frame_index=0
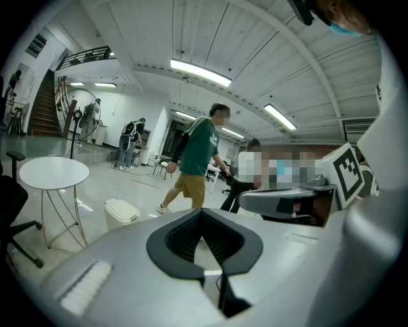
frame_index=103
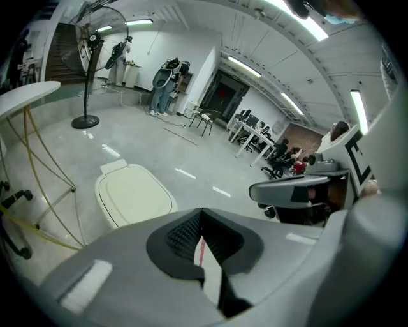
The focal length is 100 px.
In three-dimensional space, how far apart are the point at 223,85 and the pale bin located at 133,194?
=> Just about 5.31 m.
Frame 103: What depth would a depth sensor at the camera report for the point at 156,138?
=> The point at 156,138 sits about 1.29 m away.
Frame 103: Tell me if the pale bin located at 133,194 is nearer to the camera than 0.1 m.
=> No.
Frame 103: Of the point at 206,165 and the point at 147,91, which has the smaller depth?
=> The nearer one is the point at 206,165.
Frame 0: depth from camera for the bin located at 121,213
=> The bin located at 121,213 sits about 0.54 m away.
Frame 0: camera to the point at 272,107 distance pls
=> The depth is 1.73 m.
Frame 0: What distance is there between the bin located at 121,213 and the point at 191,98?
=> About 3.71 m, straight-line.
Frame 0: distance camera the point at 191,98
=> Maybe 3.09 m.
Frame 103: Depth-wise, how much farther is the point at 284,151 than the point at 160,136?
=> Depth difference is 0.88 m.
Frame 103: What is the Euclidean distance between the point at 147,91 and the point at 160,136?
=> It's about 2.49 m.
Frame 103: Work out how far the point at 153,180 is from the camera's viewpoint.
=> 0.34 m or so.
